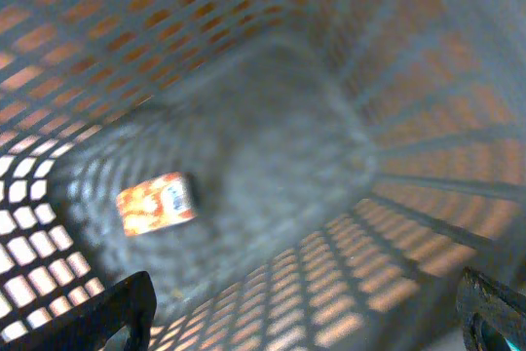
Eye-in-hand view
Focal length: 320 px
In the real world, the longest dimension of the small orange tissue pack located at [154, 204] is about 0.080 metres.
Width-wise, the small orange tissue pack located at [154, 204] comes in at 0.055 metres.
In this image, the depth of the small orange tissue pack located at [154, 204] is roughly 0.349 metres.
